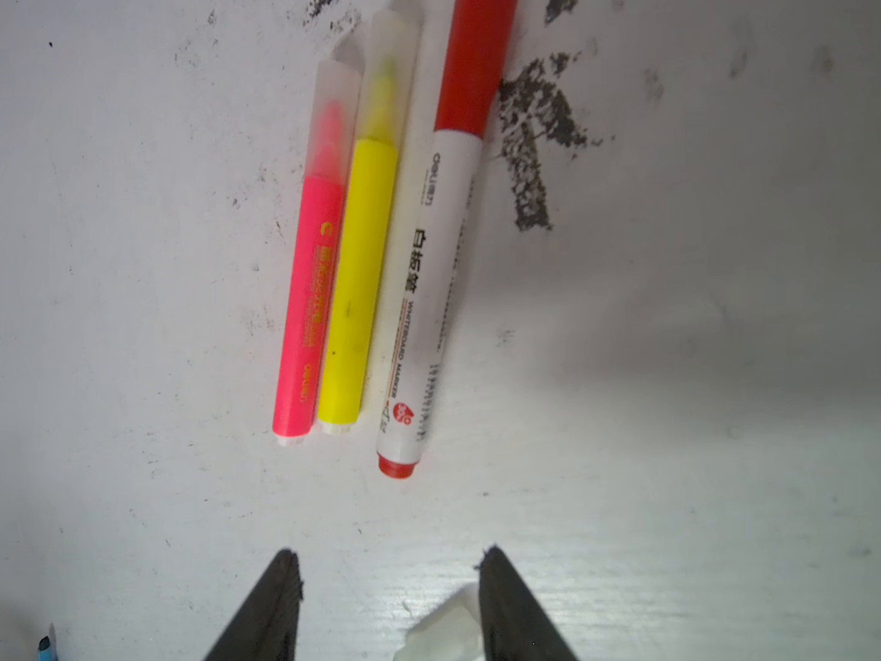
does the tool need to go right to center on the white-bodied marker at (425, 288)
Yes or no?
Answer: yes
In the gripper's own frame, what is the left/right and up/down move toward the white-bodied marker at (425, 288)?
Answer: 1 cm right, 4 cm up.
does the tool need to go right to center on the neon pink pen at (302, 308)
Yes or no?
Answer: no
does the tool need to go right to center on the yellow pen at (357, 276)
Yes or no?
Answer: no
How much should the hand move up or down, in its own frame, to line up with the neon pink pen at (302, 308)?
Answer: 3 cm up.
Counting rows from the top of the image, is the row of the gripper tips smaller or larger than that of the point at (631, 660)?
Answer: Smaller.
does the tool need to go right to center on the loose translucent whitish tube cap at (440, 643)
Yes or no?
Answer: yes
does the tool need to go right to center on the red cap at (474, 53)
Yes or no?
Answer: yes
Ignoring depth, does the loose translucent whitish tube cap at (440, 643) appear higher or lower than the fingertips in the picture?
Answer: Lower.
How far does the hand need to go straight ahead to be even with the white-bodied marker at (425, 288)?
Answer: Approximately 6 cm.
